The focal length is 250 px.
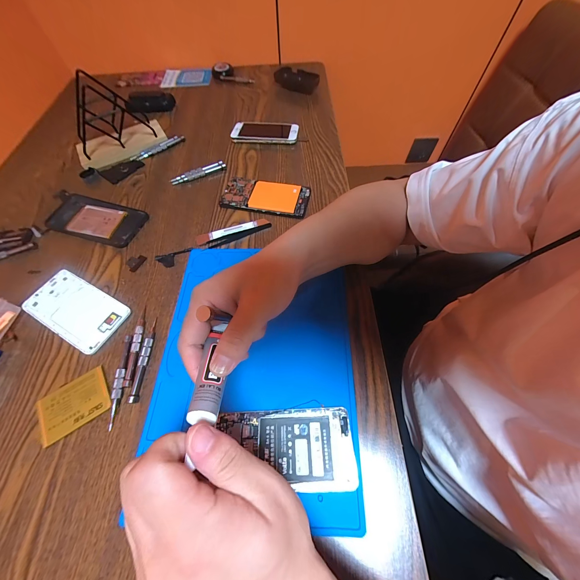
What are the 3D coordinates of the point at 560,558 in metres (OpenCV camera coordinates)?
(0.235, 0.233, 0.218)

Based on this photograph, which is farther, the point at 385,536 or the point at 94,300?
the point at 94,300

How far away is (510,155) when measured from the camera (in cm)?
24.4

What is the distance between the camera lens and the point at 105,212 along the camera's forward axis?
1.403 feet

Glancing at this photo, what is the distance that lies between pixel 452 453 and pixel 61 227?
0.685 metres

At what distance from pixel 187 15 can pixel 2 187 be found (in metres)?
0.546

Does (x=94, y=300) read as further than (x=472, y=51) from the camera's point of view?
No

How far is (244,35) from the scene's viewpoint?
565 millimetres

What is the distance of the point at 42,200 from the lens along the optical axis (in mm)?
458

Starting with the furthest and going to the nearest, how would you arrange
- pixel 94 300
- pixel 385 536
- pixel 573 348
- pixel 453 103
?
pixel 453 103, pixel 94 300, pixel 385 536, pixel 573 348

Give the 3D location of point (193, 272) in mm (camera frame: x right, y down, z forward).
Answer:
(-142, -26, 371)

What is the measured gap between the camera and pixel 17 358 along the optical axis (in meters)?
0.321

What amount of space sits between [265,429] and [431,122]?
1.026 meters

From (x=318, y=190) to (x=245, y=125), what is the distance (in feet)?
0.845

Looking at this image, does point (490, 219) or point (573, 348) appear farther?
point (490, 219)

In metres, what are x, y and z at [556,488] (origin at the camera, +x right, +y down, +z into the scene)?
(0.226, 0.168, 0.213)

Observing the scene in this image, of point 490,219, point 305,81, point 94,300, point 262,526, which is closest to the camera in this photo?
point 262,526

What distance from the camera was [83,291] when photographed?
356mm

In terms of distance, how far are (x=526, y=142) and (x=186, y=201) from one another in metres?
0.455

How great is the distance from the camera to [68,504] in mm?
246

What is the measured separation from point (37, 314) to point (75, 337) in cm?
7.7

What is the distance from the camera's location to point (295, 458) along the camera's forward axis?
0.827 feet

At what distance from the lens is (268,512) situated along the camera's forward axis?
13.9 centimetres
